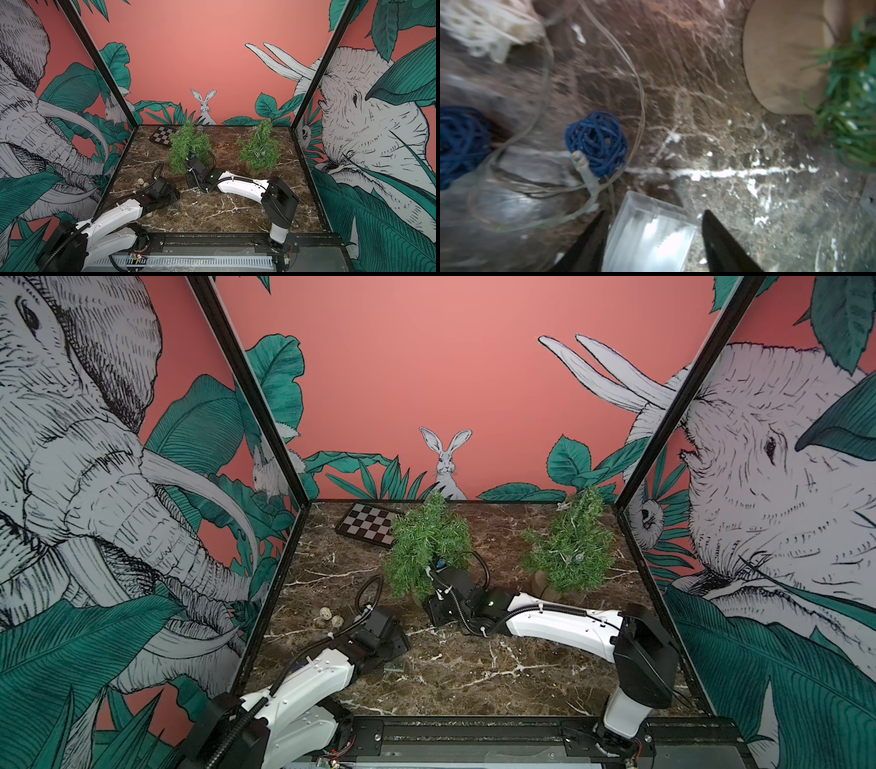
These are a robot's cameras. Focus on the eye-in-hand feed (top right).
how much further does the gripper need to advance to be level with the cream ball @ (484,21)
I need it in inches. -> Approximately 0.6 inches.
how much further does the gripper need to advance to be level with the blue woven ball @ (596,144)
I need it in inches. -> Approximately 0.4 inches.
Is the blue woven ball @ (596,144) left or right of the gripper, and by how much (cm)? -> Probably 3.2 centimetres left.
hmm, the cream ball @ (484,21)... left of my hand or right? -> Hmm, left.
